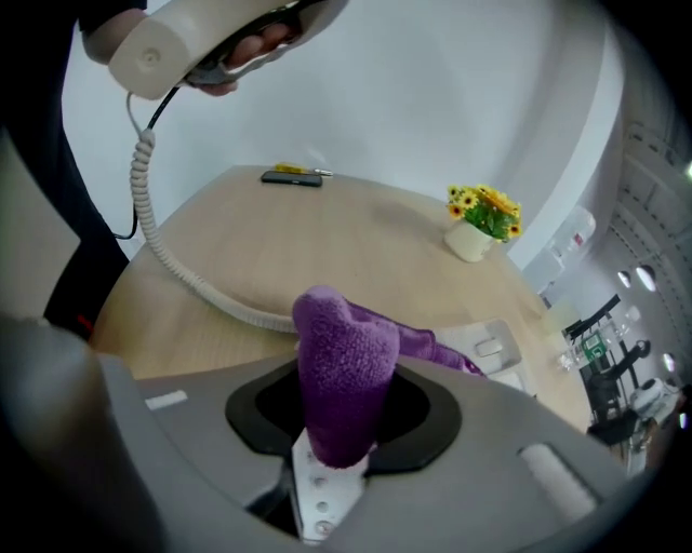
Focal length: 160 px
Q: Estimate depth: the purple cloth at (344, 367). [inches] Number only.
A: 2.6
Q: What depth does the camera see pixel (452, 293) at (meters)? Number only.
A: 0.251
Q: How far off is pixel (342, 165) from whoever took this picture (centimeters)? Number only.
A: 54.2
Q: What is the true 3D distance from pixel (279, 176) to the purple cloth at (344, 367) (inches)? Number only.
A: 19.2
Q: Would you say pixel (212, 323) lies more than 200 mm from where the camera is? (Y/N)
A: N
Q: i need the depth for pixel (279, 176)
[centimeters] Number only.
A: 39.4
